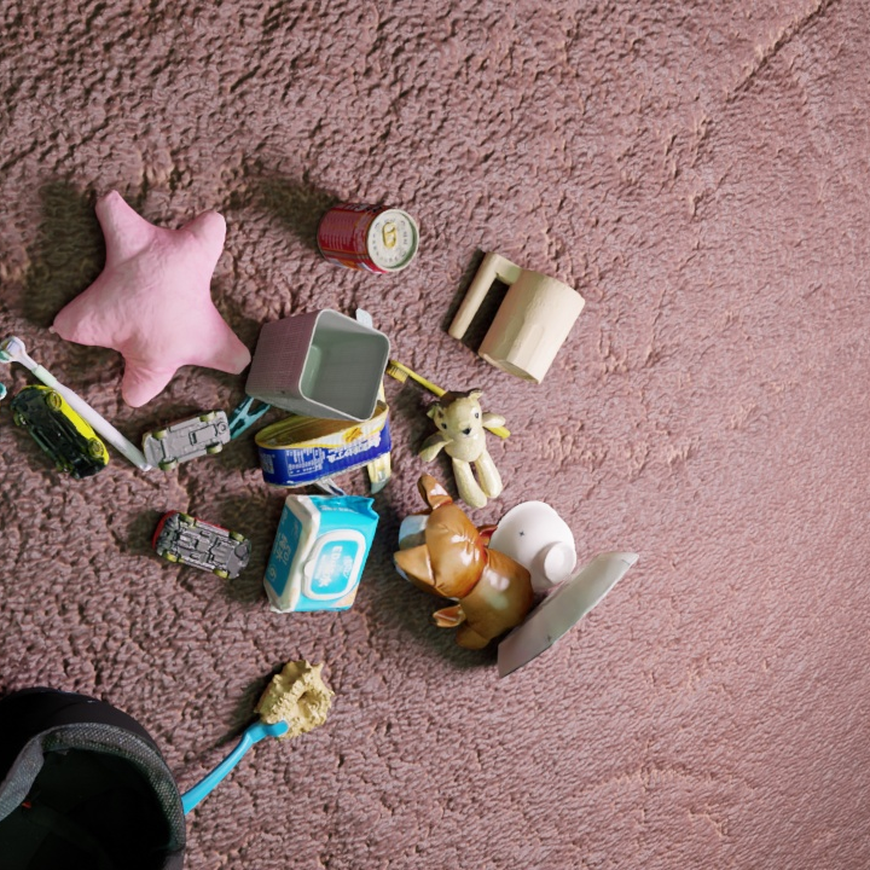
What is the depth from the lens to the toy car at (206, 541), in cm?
111.7
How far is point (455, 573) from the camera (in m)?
1.172
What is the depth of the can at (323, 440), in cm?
113.9
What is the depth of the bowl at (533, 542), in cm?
133.4
